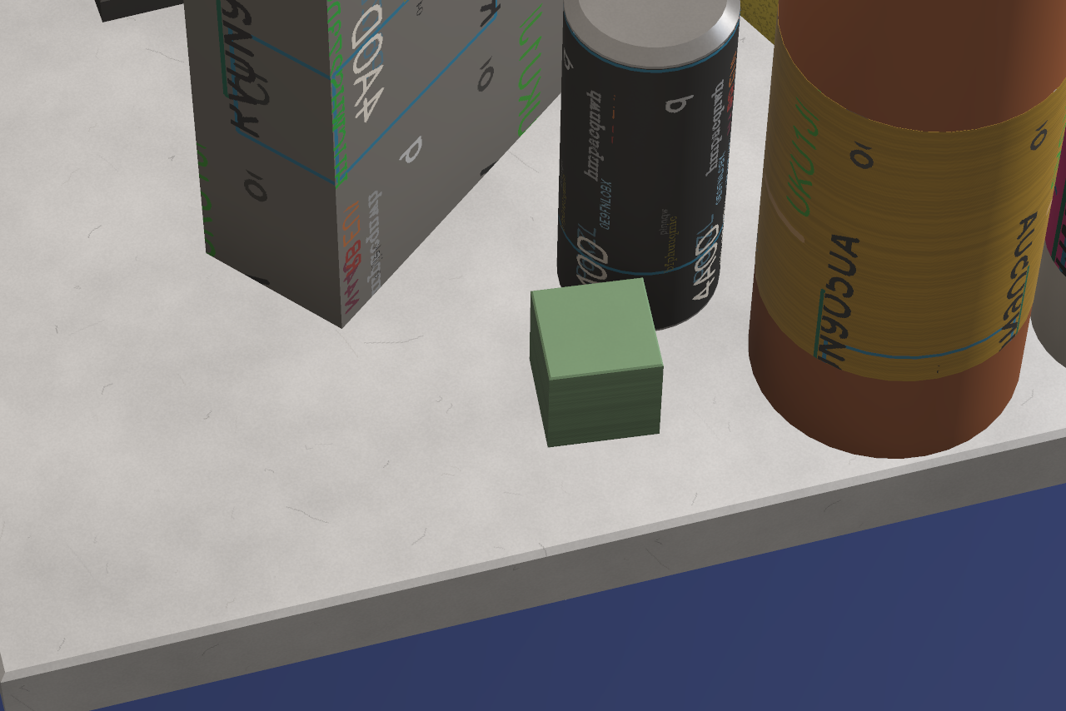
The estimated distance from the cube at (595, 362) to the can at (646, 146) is seven centimetres.
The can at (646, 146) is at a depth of one hundred fourteen centimetres.
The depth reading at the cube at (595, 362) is one hundred seventeen centimetres.
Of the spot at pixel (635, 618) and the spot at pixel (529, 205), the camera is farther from the spot at pixel (635, 618).
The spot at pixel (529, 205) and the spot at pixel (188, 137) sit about twelve centimetres from each other.
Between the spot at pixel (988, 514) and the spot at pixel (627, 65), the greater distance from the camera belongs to the spot at pixel (988, 514).
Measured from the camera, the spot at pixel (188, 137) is one hundred twenty-seven centimetres away.
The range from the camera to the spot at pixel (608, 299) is one hundred eighteen centimetres.
